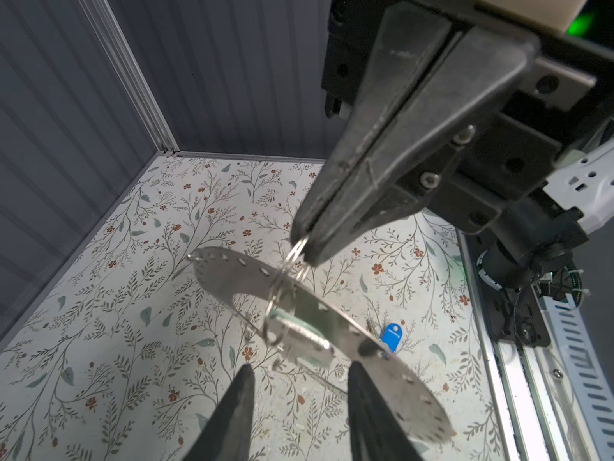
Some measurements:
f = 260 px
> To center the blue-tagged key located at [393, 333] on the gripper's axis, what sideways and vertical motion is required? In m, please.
right by 0.132 meters / down by 0.194 meters
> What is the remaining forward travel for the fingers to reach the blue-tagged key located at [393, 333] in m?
0.198 meters
